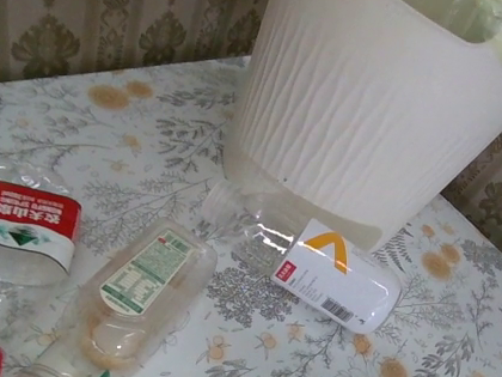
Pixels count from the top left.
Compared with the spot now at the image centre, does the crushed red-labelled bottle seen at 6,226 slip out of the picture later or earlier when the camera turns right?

Earlier.

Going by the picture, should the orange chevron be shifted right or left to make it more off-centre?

Right.

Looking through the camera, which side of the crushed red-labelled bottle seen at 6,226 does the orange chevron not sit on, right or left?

Left.

